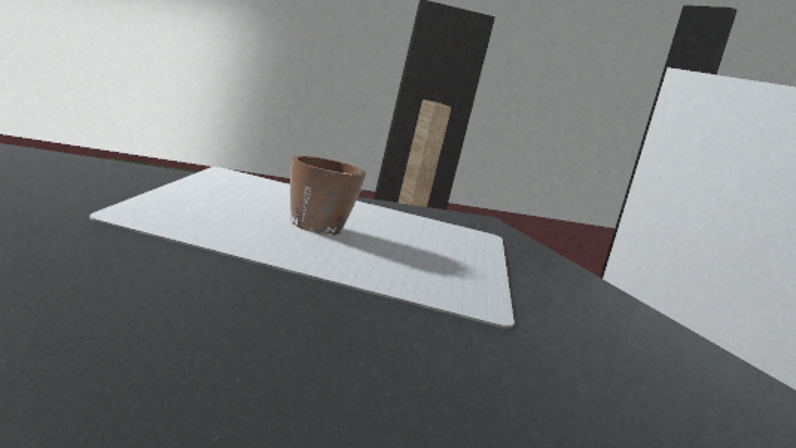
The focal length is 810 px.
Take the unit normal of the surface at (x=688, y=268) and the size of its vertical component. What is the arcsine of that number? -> roughly 0 deg
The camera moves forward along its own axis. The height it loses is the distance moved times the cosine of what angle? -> roughly 78 deg
